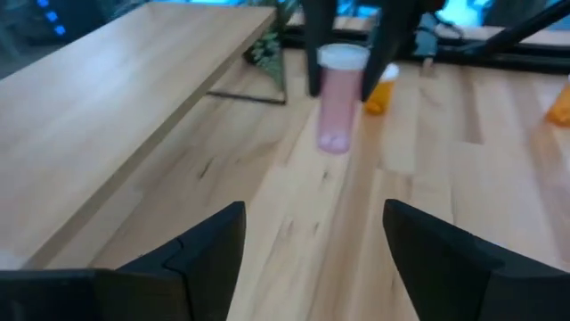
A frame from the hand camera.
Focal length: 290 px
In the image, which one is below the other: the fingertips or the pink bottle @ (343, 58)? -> The fingertips.
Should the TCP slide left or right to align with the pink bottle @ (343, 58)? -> Right.
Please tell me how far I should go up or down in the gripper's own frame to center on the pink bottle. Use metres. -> Up: 0.055 m.
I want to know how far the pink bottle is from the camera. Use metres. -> 0.149 m.
